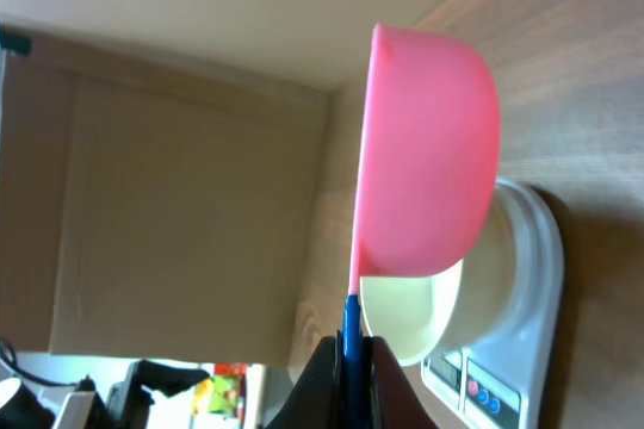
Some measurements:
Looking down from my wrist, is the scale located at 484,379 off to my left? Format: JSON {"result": false}
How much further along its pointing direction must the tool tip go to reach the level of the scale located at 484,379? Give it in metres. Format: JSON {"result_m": 0.164}
